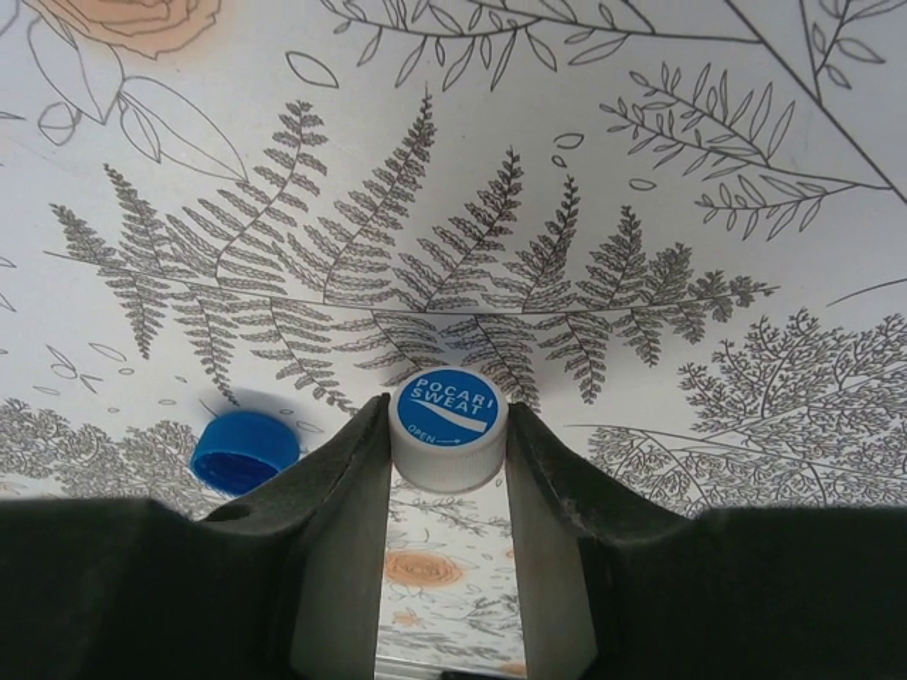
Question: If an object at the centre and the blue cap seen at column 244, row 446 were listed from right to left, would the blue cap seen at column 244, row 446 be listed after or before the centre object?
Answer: after

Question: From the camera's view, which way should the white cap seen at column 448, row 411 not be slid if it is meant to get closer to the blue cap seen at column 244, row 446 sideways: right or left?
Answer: right

